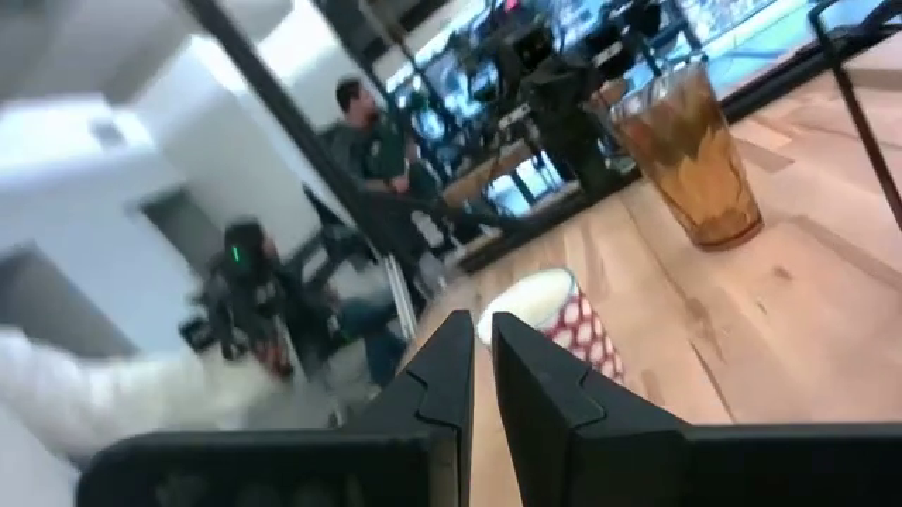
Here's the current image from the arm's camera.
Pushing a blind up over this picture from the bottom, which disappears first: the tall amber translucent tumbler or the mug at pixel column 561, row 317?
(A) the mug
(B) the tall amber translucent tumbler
A
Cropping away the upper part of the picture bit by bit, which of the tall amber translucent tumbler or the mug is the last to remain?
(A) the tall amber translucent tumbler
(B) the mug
B
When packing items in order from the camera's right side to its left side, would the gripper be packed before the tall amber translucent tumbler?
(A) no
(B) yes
A
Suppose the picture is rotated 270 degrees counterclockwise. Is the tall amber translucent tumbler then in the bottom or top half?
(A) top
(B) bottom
B
